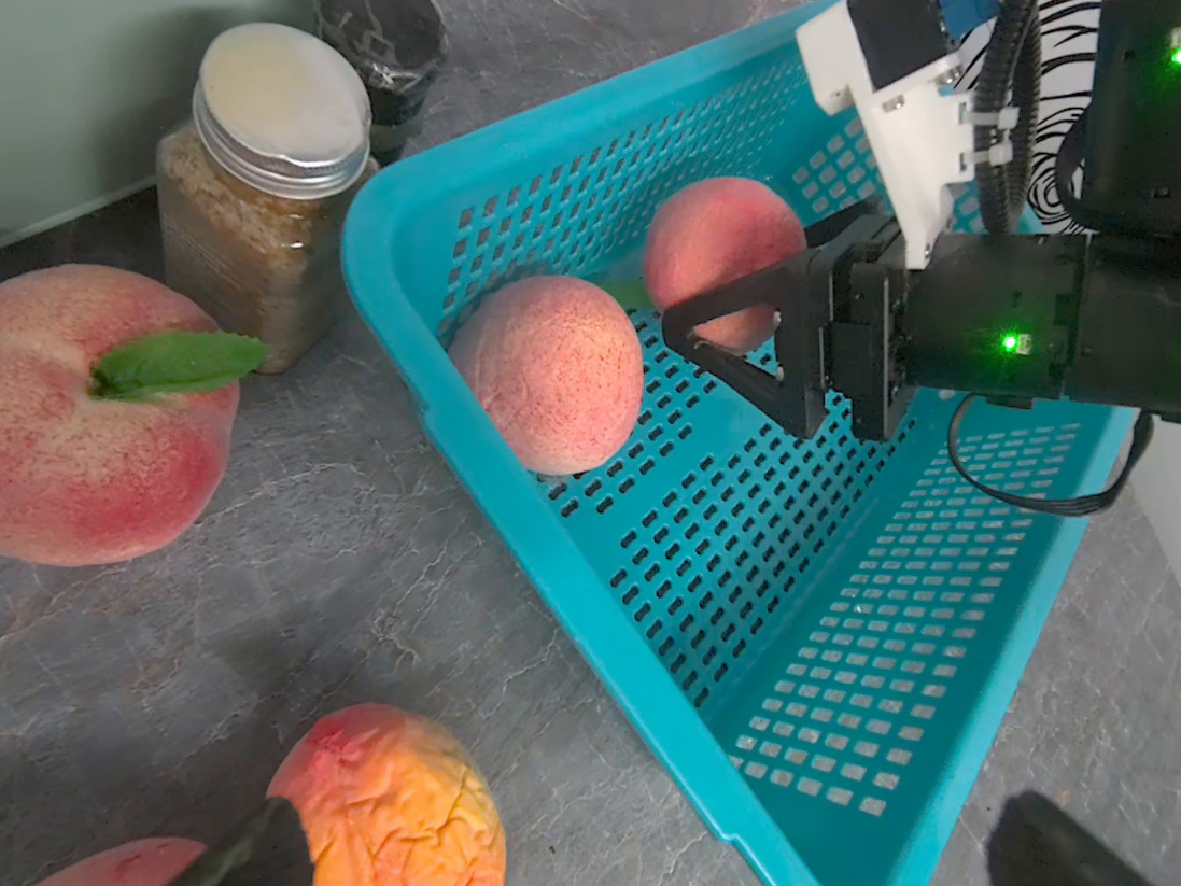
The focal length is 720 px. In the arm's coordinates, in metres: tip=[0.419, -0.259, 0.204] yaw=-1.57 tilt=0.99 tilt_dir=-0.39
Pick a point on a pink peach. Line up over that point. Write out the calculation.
Pink peach: at (722, 234)
Spot straight below the gripper: (404, 791)
Gap right in the picture ≈ 0.094 m
Gap up in the picture ≈ 0.190 m
Picture right, in the arm's axes = (cos(yaw), sin(yaw)) = (cos(-1.57), sin(-1.57)) = (0.001, -1.000)
Picture up, in the arm's axes = (-sin(yaw), cos(yaw)) = (1.000, 0.001)
Move = gap right × picture right + gap up × picture up = 0.094 × (0.001, -1.000) + 0.190 × (1.000, 0.001) = (0.190, -0.094) m
New position = tip + move = (0.419, -0.259) + (0.190, -0.094) = (0.609, -0.353) m
Distance to move = √(0.190² + (-0.094)²) = 0.212 m
Lined up before the move (within 0.02 m)? 0.212 ≥ 0.02, so no
